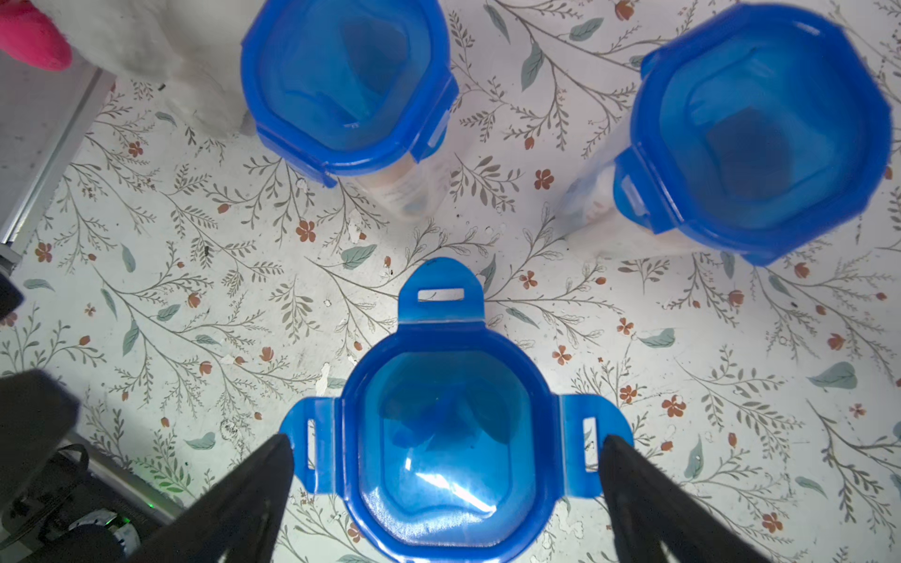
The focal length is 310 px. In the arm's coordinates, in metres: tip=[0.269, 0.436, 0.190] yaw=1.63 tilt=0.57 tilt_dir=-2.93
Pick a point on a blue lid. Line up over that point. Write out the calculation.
Blue lid: at (452, 442)
Spot straight below the gripper: (454, 429)
Gap right in the image ≈ -0.001 m
Gap up in the image ≈ -0.004 m
Image right, in the arm's axes = (cos(yaw), sin(yaw)) = (cos(1.63), sin(1.63)) = (-0.059, 0.998)
Image up, in the arm's axes = (-sin(yaw), cos(yaw)) = (-0.998, -0.059)
Move = gap right * image right + gap up * image up = -0.001 * (-0.059, 0.998) + (-0.004) * (-0.998, -0.059) = (0.004, -0.001) m
Goal = tip + move = (0.269, 0.436) + (0.004, -0.001) = (0.273, 0.435) m
Length of the move = sqrt(0.004^2 + (-0.001)^2) = 0.004 m
Already lined up (within 0.02 m)? 0.004 < 0.02, so yes
